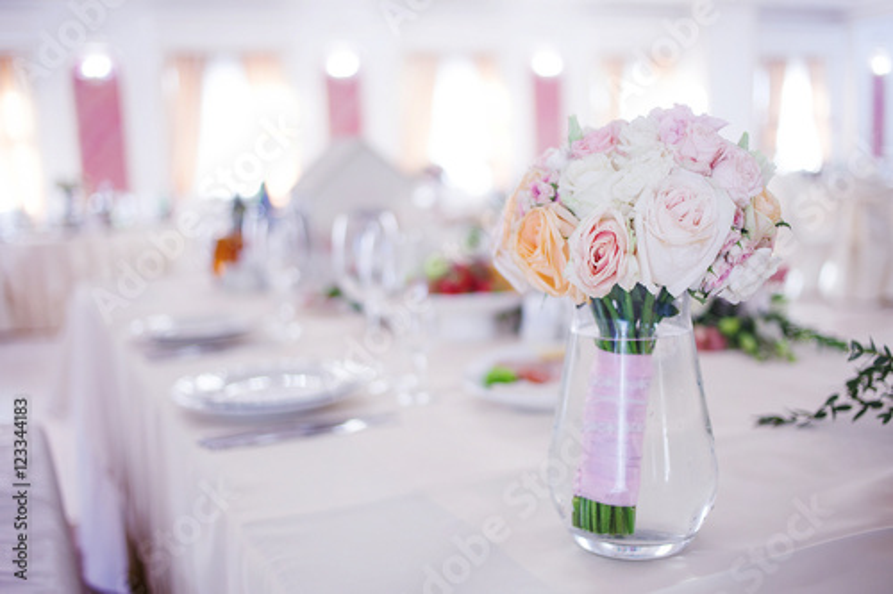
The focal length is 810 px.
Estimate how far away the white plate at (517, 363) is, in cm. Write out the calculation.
Edge pixels: (464, 377), (561, 377)
Real span ~ 13.8 cm
Span in pixels = 561 - 464 = 97 px
Depth = focal length * real span / span in pixels = 810 * 13.8 / 97 = 115.2 cm
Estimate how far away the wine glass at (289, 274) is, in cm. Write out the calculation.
Edge pixels: (287, 208), (286, 340)
Real span ~ 34.7 cm
Span in pixels = sqrt((287 - 286)**2 + (340 - 208)**2) = 132 px
Depth = focal length * real span / span in pixels = 810 * 34.7 / 132 = 212.9 cm
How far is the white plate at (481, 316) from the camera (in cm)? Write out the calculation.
Edge pixels: (430, 307), (521, 304)
Real span ~ 18.1 cm
Span in pixels = sqrt((521 - 430)**2 + (307 - 304)**2) = 91 px
Depth = focal length * real span / span in pixels = 810 * 18.1 / 91 = 161.1 cm
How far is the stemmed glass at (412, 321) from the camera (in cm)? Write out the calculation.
Edge pixels: (407, 237), (409, 405)
Real span ~ 25.5 cm
Span in pixels = sqrt((409 - 407)**2 + (405 - 237)**2) = 168 px
Depth = focal length * real span / span in pixels = 810 * 25.5 / 168 = 122.9 cm
